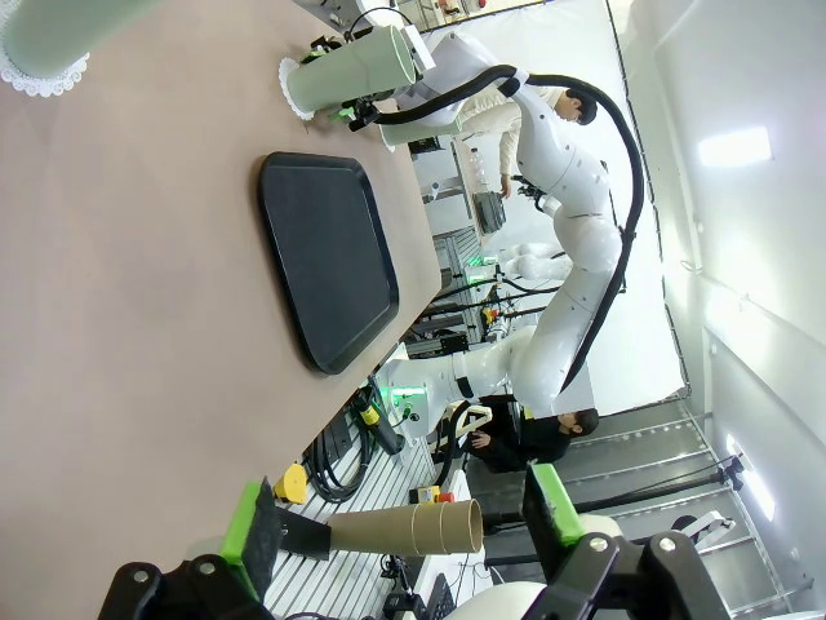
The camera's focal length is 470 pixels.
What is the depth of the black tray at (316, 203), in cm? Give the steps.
Real size ≈ 26.9 cm
Edge pixels: (302, 153), (359, 352)
Size in pixels = sqrt((359 - 302)^2 + (352 - 153)^2) = 207 px
Depth = focal length * real size / size in pixels = 470 * 26.9 / 207 = 61.1 cm
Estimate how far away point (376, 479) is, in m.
0.930
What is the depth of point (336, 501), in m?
0.748
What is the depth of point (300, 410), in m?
0.464
